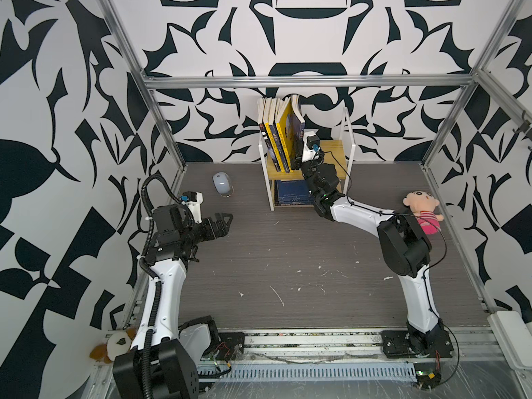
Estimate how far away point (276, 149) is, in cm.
84.5
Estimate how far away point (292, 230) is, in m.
1.016
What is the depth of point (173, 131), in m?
1.156
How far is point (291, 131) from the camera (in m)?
0.876
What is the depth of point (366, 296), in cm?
85.4
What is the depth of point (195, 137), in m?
1.173
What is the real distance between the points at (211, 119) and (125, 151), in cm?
35.5
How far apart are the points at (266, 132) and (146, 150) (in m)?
0.534
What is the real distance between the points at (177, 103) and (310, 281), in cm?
85.5
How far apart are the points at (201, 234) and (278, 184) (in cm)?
41.8
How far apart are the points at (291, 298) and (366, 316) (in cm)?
24.4
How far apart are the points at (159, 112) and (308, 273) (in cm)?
86.3
